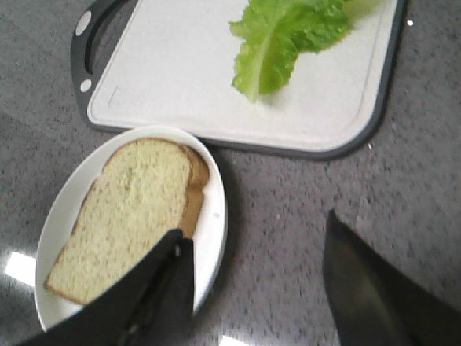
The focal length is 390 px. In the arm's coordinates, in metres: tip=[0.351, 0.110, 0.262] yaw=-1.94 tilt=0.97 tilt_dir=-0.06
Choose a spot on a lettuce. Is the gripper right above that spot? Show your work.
Lettuce: at (295, 16)
Where the gripper would land: (361, 319)
Gap right in the picture ≈ -0.010 m
Gap up in the picture ≈ 0.234 m
Picture right, in the arm's axes = (cos(yaw), sin(yaw)) = (cos(-1.94), sin(-1.94)) = (-0.361, -0.933)
Picture up, in the arm's axes = (-sin(yaw), cos(yaw)) = (0.933, -0.361)
Move = gap right · picture right + gap up · picture up = -0.010 · (-0.361, -0.933) + 0.234 · (0.933, -0.361) = (0.222, -0.075) m
New position = tip + move = (0.351, 0.110) + (0.222, -0.075) = (0.573, 0.035) m
Length of the move = √(0.222² + (-0.075)²) = 0.234 m
Lined up (within 0.02 m)? 0.234 ≥ 0.02, so no
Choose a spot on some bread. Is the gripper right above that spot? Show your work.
Bread: at (145, 194)
Where the gripper would land: (361, 319)
Gap right in the picture ≈ -0.151 m
Gap up in the picture ≈ 0.099 m
Picture right, in the arm's axes = (cos(yaw), sin(yaw)) = (cos(-1.94), sin(-1.94)) = (-0.361, -0.933)
Picture up, in the arm's axes = (-sin(yaw), cos(yaw)) = (0.933, -0.361)
Move = gap right · picture right + gap up · picture up = -0.151 · (-0.361, -0.933) + 0.099 · (0.933, -0.361) = (0.147, 0.105) m
New position = tip + move = (0.351, 0.110) + (0.147, 0.105) = (0.498, 0.215) m
Length of the move = √(0.147² + 0.105²) = 0.181 m
Lined up (within 0.02 m)? 0.181 ≥ 0.02, so no
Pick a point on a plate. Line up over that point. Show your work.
Plate: at (210, 235)
Where the gripper would land: (361, 319)
Gap right in the picture ≈ -0.098 m
Gap up in the picture ≈ 0.062 m
Picture right, in the arm's axes = (cos(yaw), sin(yaw)) = (cos(-1.94), sin(-1.94)) = (-0.361, -0.933)
Picture up, in the arm's axes = (-sin(yaw), cos(yaw)) = (0.933, -0.361)
Move = gap right · picture right + gap up · picture up = -0.098 · (-0.361, -0.933) + 0.062 · (0.933, -0.361) = (0.093, 0.069) m
New position = tip + move = (0.351, 0.110) + (0.093, 0.069) = (0.444, 0.179) m
Length of the move = √(0.093² + 0.069²) = 0.116 m
Lined up before the move (within 0.02 m)? 0.116 ≥ 0.02, so no
